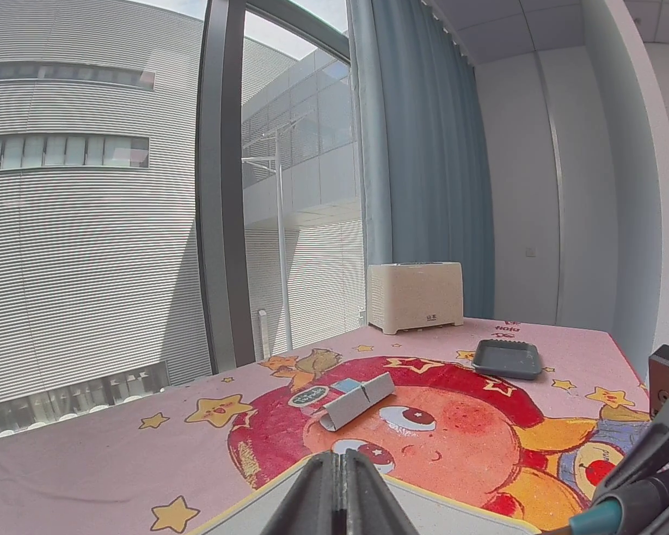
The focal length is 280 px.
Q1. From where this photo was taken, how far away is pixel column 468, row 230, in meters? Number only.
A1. 1.931

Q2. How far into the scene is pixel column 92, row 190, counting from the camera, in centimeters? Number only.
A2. 60.2

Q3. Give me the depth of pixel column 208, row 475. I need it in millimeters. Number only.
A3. 186

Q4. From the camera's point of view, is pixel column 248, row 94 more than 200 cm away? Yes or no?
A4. no

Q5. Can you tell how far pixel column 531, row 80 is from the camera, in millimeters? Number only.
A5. 2216

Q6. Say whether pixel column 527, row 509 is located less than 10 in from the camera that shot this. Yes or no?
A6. yes

